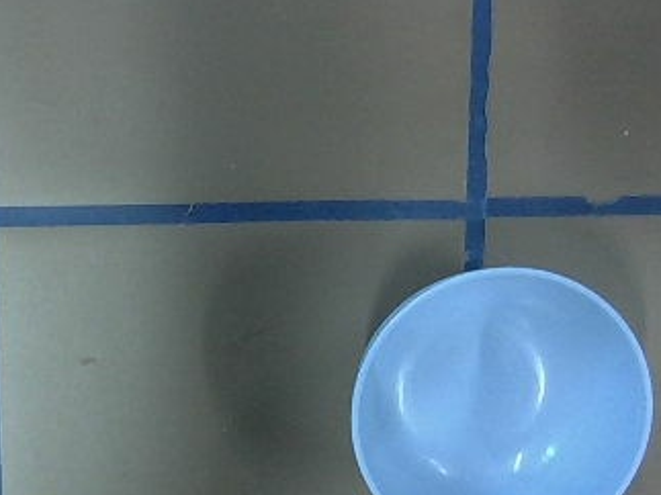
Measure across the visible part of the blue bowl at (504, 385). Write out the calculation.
Real size: about 13.4 cm
Edges: (353, 413), (651, 413)
Apparent size = 651 - 353 = 298 px
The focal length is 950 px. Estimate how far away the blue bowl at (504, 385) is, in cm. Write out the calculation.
Distance = focal length * real size / apparent size = 950 * 13.4 / 298 = 42.7 cm
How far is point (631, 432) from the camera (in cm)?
43.3
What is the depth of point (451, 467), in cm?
47.3
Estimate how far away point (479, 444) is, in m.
0.48
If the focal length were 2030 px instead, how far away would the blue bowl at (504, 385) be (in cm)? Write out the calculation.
Distance = focal length * real size / apparent size = 2030 * 13.4 / 298 = 91.3 cm
